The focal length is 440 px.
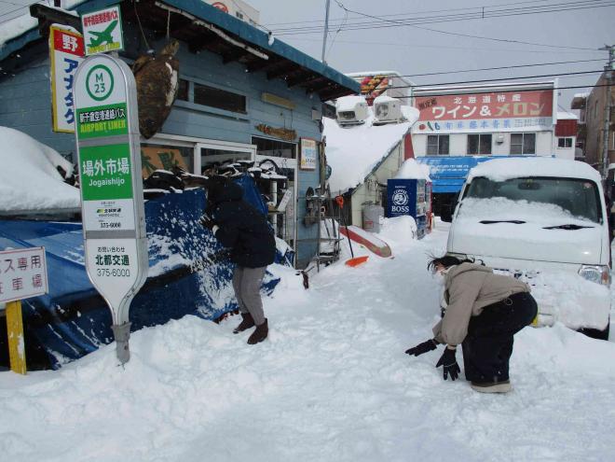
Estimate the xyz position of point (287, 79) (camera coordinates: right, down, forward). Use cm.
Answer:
(-42, -314, 921)

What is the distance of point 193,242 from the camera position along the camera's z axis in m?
5.20

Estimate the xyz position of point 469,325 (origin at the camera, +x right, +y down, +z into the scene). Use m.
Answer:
(1.42, 0.82, 3.88)

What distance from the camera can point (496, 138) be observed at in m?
27.2

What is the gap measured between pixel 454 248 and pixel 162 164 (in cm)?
413

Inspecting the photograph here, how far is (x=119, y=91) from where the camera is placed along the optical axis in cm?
342

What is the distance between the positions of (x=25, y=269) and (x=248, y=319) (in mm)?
2363

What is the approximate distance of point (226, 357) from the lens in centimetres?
427

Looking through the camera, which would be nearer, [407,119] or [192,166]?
[192,166]

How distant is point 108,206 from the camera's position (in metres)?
3.55

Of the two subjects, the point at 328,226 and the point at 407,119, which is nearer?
the point at 328,226

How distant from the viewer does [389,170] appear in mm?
18531

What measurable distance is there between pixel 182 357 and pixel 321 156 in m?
7.53

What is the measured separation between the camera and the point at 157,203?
15.6 feet

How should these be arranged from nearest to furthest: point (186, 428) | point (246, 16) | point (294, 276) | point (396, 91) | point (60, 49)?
point (186, 428)
point (60, 49)
point (294, 276)
point (246, 16)
point (396, 91)

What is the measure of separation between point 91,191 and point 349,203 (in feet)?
37.9

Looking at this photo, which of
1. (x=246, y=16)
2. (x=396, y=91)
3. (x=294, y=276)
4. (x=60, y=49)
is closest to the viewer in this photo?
(x=60, y=49)

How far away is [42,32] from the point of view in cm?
530

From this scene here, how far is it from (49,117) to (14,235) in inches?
106

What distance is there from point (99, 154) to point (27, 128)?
3.67 m

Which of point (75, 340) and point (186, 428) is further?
point (75, 340)

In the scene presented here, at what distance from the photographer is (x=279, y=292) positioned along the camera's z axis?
6.52m

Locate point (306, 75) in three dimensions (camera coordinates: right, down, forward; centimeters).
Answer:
(-3, -322, 917)
